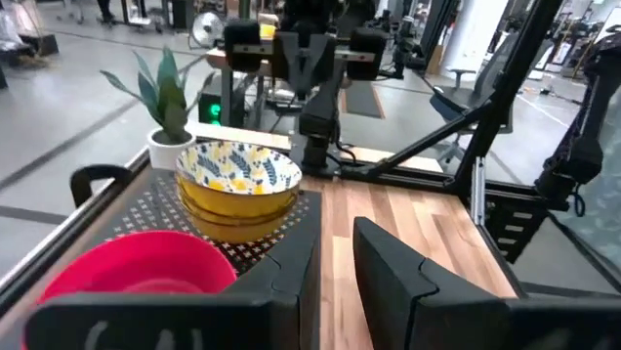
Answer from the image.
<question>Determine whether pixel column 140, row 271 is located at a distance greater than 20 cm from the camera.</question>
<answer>yes</answer>
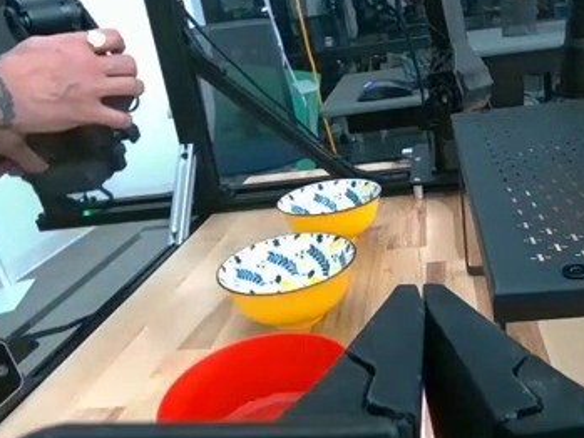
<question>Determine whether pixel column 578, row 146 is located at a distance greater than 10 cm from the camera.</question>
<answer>yes</answer>
